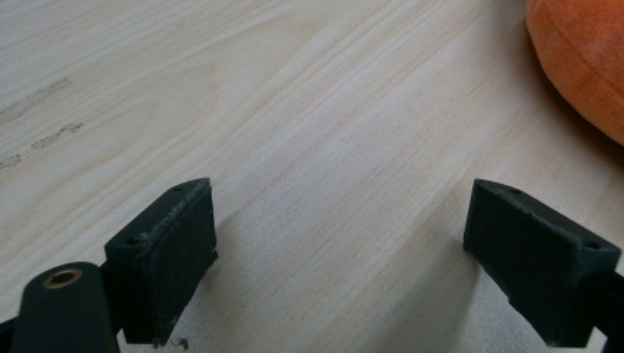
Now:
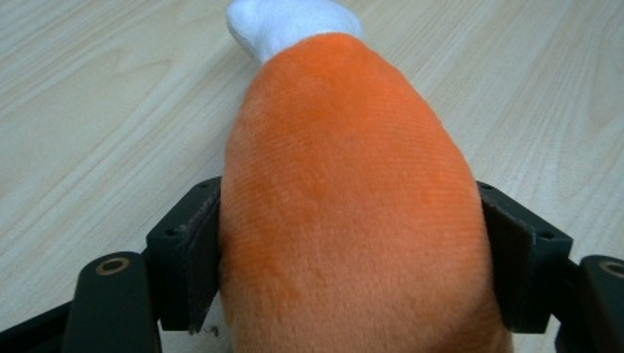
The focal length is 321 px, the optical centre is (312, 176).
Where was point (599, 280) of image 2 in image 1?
on the gripper
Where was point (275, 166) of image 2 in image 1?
out of view
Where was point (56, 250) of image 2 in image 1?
[367, 64]
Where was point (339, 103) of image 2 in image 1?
out of view
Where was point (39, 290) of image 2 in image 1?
[360, 86]
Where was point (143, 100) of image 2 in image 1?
out of view
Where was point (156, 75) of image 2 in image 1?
out of view
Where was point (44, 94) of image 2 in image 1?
out of view
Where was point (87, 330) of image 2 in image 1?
on the gripper
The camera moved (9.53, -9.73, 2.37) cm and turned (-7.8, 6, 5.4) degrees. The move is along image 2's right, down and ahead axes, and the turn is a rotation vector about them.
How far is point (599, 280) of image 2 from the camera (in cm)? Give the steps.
Match in image 1: it moves with the camera, so can't triangulate
Depth by eye ≈ 5.7 cm
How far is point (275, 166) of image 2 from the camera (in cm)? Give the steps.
Match in image 1: out of view, so can't triangulate
Depth by eye ≈ 6.5 cm
